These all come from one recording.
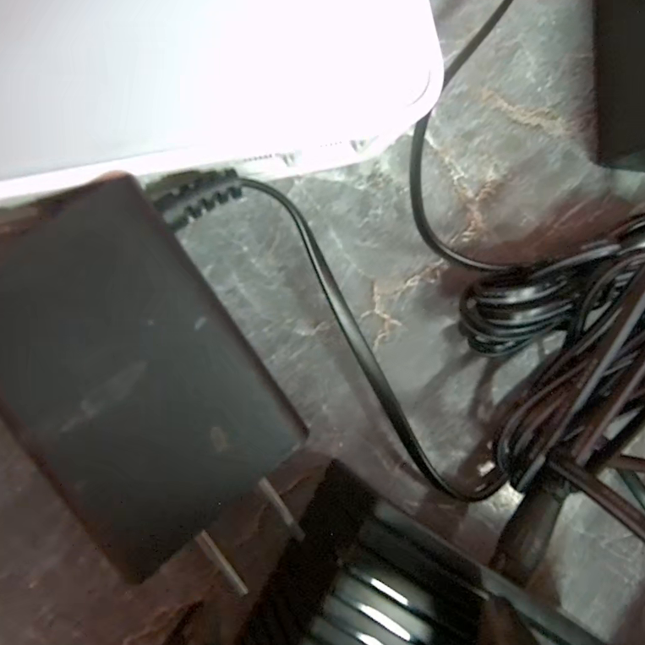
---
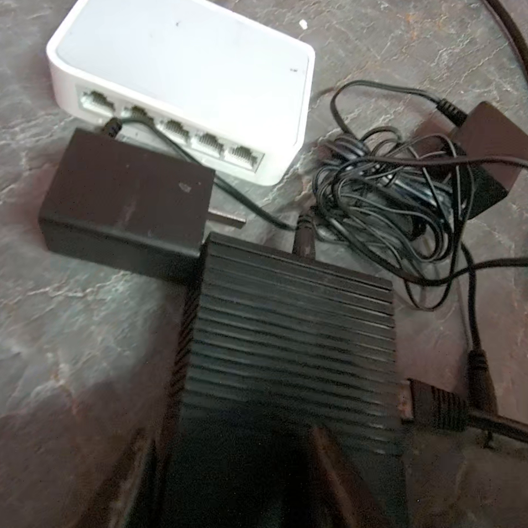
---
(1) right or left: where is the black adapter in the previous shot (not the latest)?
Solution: left
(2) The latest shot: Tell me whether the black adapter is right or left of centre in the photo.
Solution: left
